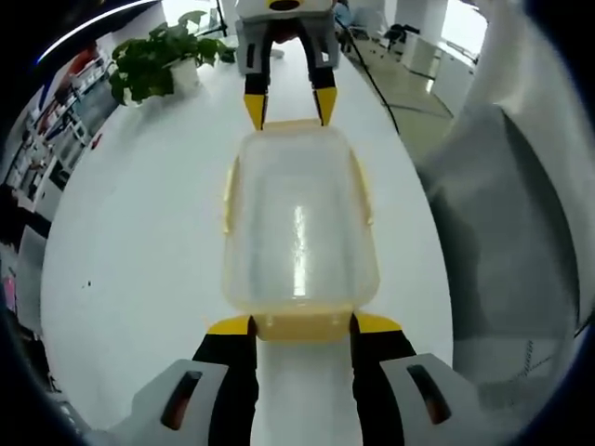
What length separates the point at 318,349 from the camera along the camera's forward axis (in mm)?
173

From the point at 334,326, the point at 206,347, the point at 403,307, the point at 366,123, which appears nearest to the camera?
the point at 206,347

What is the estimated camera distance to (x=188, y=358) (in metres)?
0.164

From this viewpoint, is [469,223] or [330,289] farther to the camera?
[469,223]

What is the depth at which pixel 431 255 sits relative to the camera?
21.0 cm

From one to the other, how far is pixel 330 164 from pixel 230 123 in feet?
0.762

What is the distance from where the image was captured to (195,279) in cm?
20.7

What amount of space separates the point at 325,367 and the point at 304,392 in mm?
39

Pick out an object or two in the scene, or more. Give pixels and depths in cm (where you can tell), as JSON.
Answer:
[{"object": "grey chair", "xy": [502, 232]}, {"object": "container", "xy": [299, 223], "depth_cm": 20.8}, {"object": "potted plant", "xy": [158, 60]}, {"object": "white desk", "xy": [139, 251], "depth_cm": 22.1}]

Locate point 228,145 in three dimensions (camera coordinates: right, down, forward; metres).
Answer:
(-0.126, -0.133, 0.300)

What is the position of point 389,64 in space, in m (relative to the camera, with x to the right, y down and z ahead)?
(1.451, -2.680, 2.257)

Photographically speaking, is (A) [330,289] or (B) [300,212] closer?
(A) [330,289]

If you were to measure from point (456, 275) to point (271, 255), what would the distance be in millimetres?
252

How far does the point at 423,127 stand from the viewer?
1500mm

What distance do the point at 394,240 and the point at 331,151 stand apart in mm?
138

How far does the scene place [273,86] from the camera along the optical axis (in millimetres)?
390

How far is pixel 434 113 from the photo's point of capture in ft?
5.358

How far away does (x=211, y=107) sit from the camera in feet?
1.203
